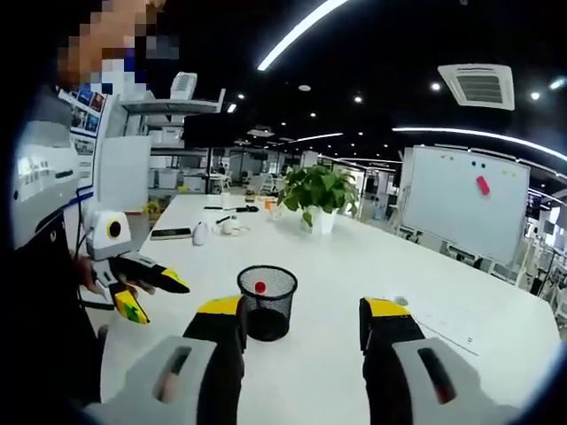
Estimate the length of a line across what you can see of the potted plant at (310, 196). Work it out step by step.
Actual size ~ 34.9 cm
Edge pixels: (283, 188), (356, 211)
Apparent size = sqrt((356 - 283)**2 + (211 - 188)**2) = 77 px
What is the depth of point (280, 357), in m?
0.217
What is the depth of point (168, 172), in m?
1.953
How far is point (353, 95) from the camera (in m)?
2.765
